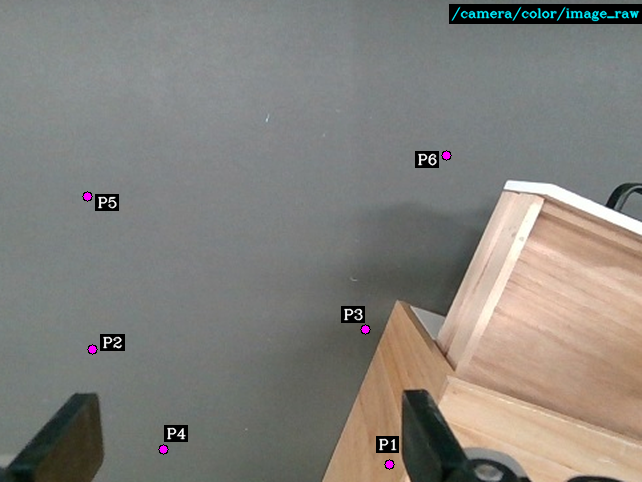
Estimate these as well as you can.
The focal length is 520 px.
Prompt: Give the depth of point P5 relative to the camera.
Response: Approx. 0.563 m.

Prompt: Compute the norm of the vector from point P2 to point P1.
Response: Approx. 0.365 m.

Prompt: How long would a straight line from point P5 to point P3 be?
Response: Approx. 0.353 m.

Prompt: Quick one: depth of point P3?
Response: Approx. 0.608 m.

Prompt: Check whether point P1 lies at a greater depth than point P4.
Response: Nope.

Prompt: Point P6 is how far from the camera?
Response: Approx. 0.576 m.

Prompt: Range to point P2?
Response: Approx. 0.597 m.

